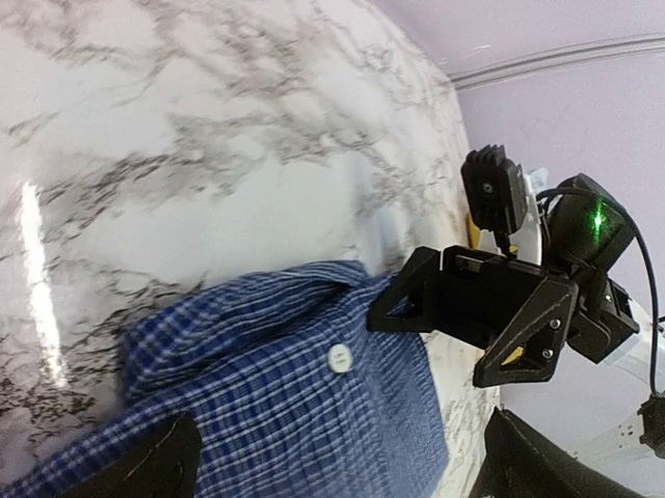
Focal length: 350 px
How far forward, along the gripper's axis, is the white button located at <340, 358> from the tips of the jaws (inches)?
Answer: about 2.7 in
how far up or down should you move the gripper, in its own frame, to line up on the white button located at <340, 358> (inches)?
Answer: down: 1.1 in
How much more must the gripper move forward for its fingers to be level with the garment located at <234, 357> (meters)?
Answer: about 0.035 m
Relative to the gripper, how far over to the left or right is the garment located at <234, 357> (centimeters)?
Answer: left: 4.1 cm
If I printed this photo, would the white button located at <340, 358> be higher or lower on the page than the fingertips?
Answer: higher
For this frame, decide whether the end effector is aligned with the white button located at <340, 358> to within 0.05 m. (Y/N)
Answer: Y
